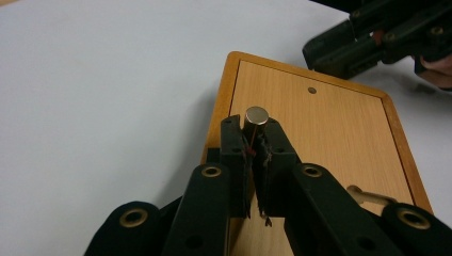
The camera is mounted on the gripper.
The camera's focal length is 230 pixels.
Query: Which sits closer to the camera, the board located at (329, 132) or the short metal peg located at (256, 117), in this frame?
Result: Should be the short metal peg.
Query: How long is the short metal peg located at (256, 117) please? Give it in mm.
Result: 12 mm end to end.
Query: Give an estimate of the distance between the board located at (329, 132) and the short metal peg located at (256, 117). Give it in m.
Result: I get 0.062 m.
